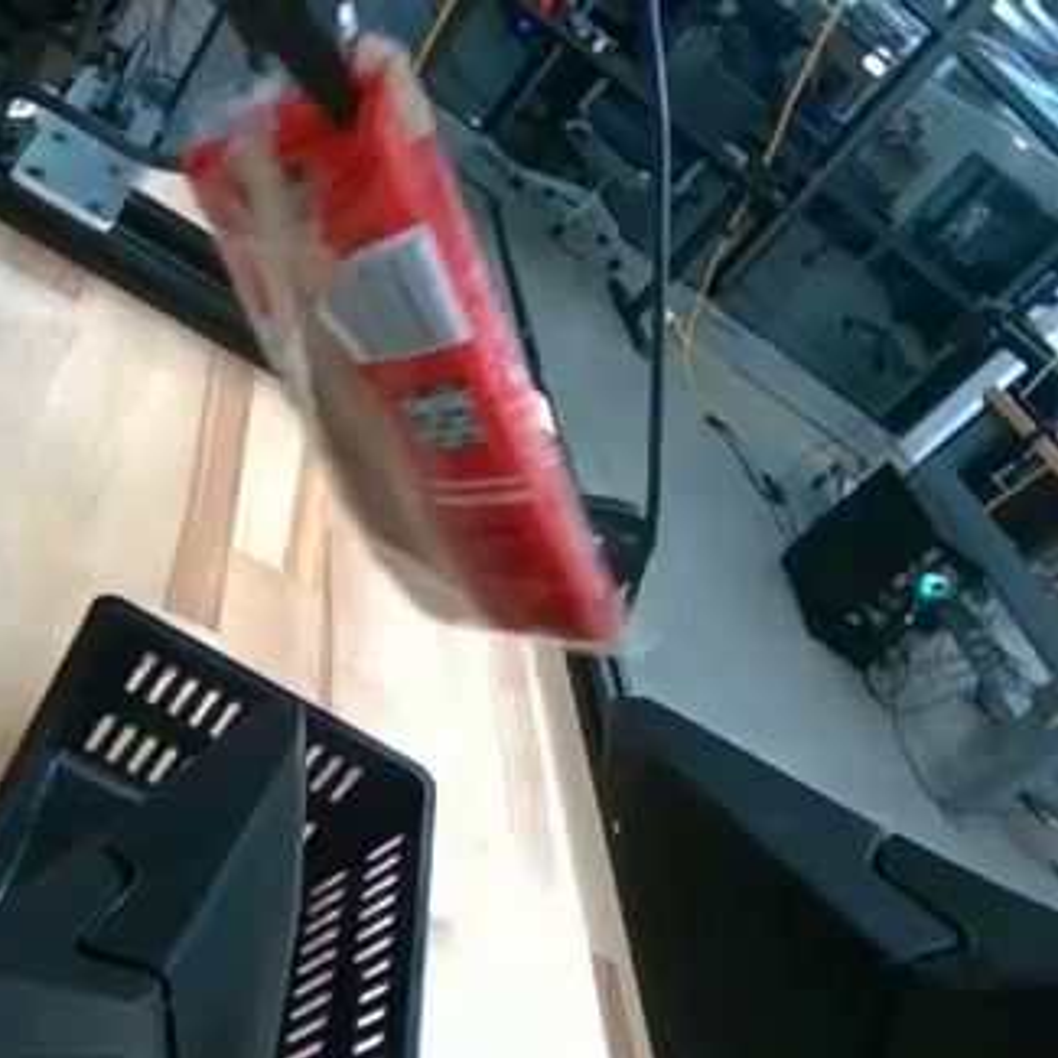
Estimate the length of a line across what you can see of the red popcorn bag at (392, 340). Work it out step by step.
Real size ≈ 14.7 cm
Edge pixels: (287, 88), (513, 628)
Apparent size = √((513 − 287)² + (628 − 88)²) = 585 px
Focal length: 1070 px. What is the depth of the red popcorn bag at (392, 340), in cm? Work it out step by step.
Distance from the camera = focal length × real size ÷ apparent size = 1070 × 14.7 ÷ 585 = 26.9 cm
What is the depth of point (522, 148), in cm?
449.9
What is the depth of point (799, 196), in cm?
410.0
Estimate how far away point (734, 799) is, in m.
0.082
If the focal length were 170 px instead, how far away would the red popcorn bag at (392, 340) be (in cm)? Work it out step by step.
Distance from the camera = focal length × real size ÷ apparent size = 170 × 14.7 ÷ 585 = 4.3 cm
